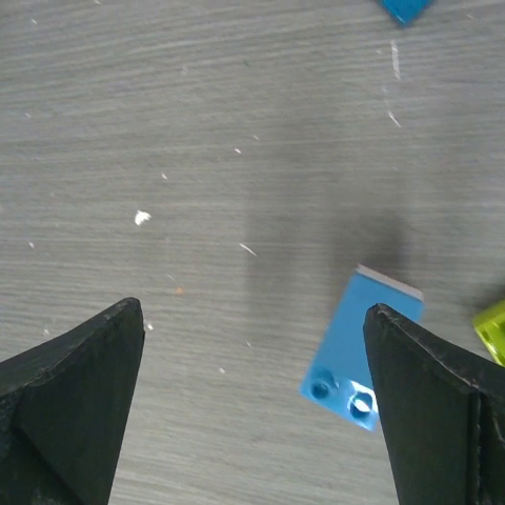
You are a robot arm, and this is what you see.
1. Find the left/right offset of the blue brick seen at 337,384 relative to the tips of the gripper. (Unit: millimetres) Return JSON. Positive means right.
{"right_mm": 31}
